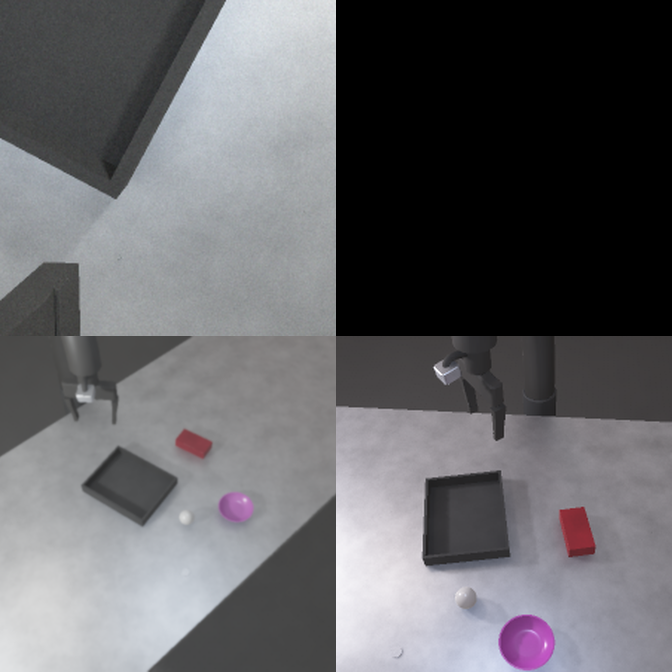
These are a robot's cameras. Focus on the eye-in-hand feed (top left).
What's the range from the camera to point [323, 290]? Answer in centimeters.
Somewhere near 28.6 cm.

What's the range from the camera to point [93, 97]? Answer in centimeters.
Somewhere near 27.7 cm.

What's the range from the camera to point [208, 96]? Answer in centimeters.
Somewhere near 27.5 cm.

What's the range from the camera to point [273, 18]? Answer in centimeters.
Somewhere near 26.6 cm.

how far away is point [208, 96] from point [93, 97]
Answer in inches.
Roughly 2.0 in.

